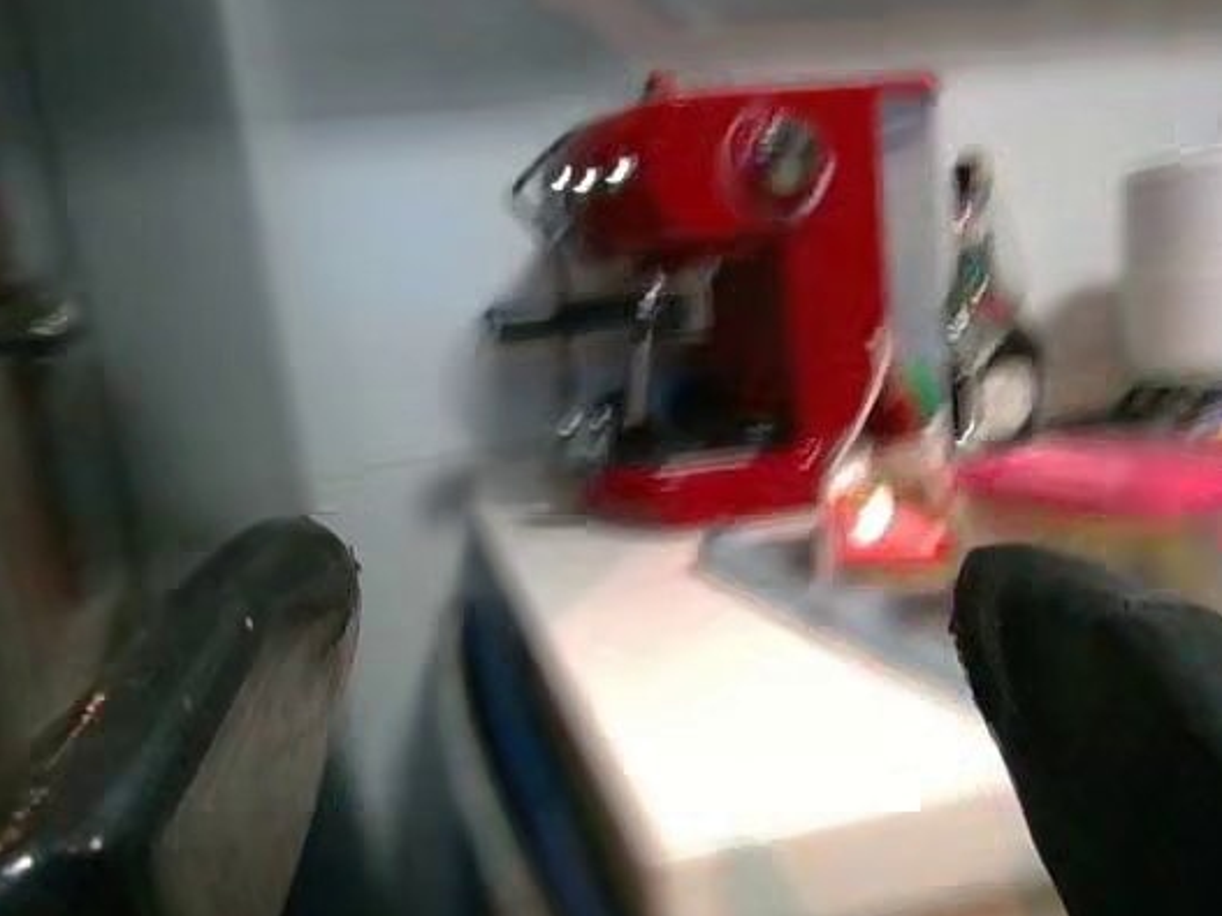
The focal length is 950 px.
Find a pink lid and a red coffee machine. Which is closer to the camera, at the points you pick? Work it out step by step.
Pink lid: at (1084, 476), depth ~ 32.1 cm
Red coffee machine: at (754, 235), depth ~ 60.4 cm
Comparison: 32.1 < 60.4
Closer: pink lid
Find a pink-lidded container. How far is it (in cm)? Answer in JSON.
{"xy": [1176, 513], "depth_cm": 29.0}
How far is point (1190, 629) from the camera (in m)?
0.072
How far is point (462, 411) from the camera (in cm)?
82.6
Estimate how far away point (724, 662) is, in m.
0.392
